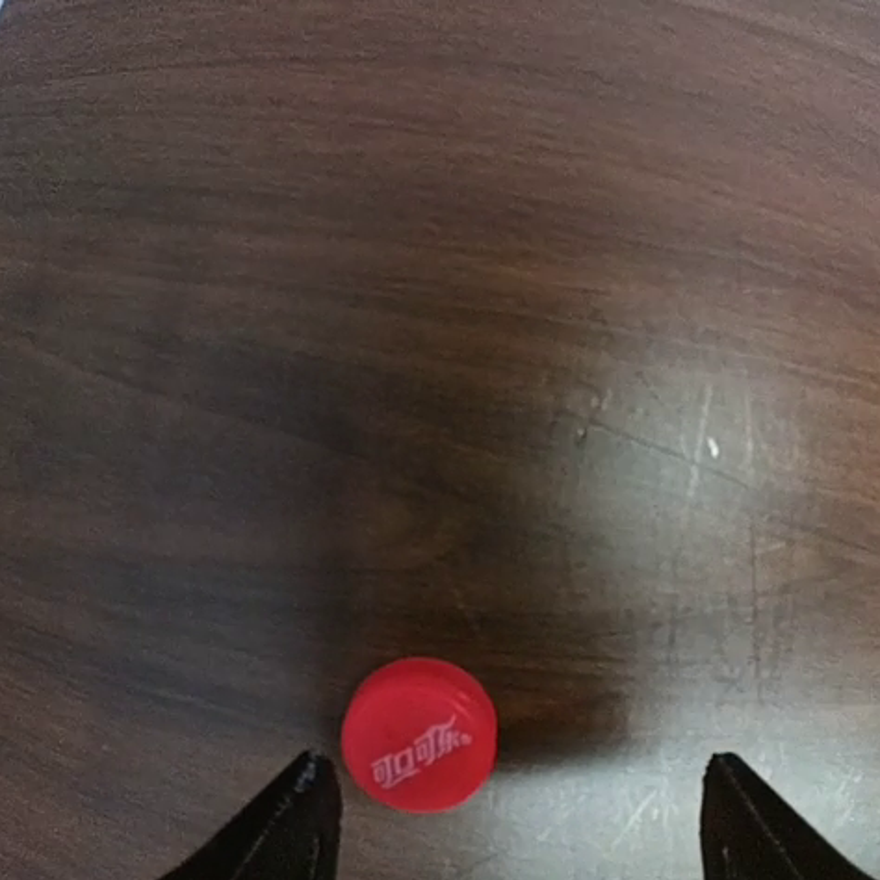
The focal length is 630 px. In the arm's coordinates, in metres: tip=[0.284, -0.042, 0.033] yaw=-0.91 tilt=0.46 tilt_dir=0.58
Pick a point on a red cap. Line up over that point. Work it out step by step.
Red cap: pixel (420, 736)
Spot straight below the gripper: (515, 728)
Offset right in the picture ~ -0.018 m
Offset up in the picture ~ 0.003 m
Picture right, in the arm's axes = (cos(yaw), sin(yaw)) = (cos(-0.91), sin(-0.91)) = (0.614, -0.790)
Picture up, in the arm's axes = (-sin(yaw), cos(yaw)) = (0.790, 0.614)
Move = offset right * picture right + offset up * picture up = -0.018 * (0.614, -0.790) + 0.003 * (0.790, 0.614) = (-0.009, 0.016) m
Goal = tip + move = (0.284, -0.042) + (-0.009, 0.016) = (0.275, -0.026) m
Distance to move = sqrt((-0.009)**2 + 0.016**2) = 0.018 m
Lined up before moving (within 0.02 m)? 0.018 < 0.02, so yes
